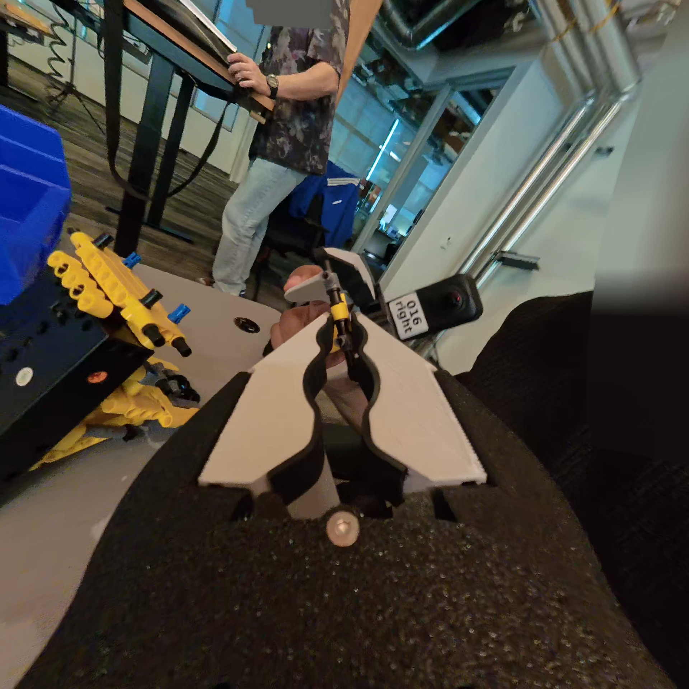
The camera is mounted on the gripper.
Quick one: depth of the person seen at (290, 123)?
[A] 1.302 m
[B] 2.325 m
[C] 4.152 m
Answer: [A]
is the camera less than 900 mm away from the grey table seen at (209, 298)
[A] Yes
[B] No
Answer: [A]
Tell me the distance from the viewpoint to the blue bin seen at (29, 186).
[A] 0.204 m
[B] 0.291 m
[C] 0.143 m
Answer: [B]
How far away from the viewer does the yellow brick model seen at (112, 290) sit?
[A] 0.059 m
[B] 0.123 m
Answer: [B]
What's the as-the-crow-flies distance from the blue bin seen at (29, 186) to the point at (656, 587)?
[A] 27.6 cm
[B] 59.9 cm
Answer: [B]
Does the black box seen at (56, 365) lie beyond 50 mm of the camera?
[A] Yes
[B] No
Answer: [A]
